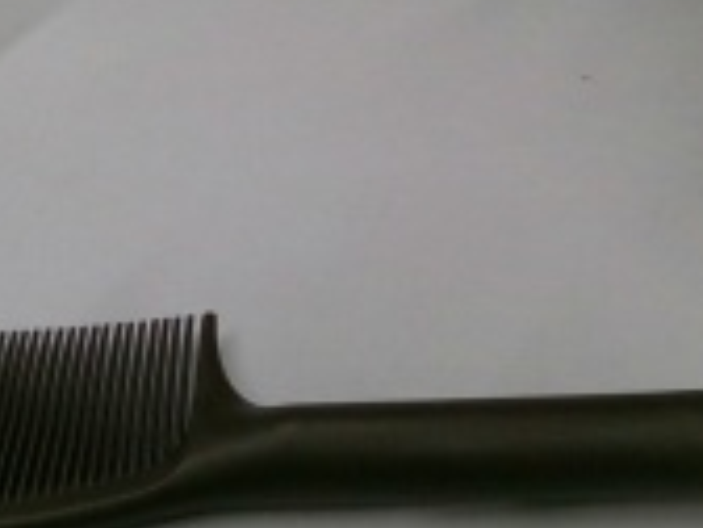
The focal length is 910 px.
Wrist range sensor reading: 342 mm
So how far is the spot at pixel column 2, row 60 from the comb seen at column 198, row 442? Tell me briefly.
That's roughly 15.6 cm.
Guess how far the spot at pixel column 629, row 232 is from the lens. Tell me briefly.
Depth: 23.0 cm.
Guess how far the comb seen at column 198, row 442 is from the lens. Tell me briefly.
17.6 cm.
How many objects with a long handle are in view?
One
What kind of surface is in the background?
A plain, pale grey or white surface
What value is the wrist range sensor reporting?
The wrist range sensor is reporting 342 mm.
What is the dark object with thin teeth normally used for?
Combing hair
